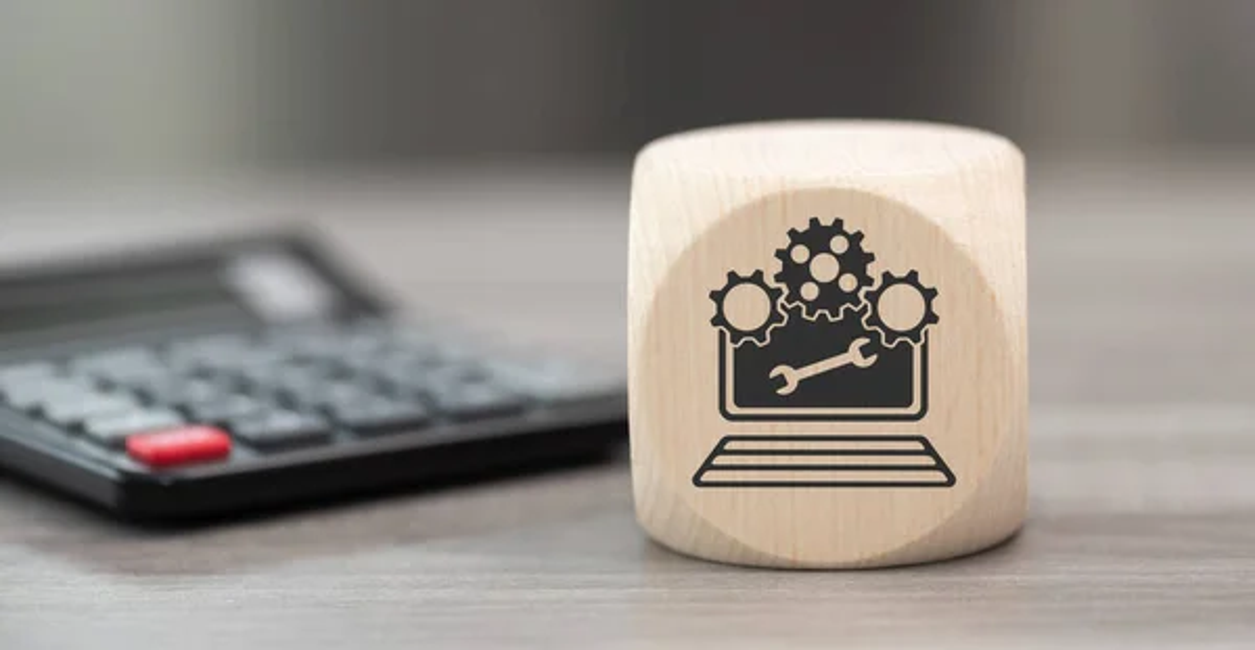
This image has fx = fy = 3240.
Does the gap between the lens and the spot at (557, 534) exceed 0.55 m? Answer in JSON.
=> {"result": false}
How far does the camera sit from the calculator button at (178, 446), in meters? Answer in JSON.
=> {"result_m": 0.378}
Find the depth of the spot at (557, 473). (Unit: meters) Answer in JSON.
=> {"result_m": 0.408}
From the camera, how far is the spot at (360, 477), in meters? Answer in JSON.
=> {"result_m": 0.390}
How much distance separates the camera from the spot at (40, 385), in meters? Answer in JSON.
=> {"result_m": 0.410}
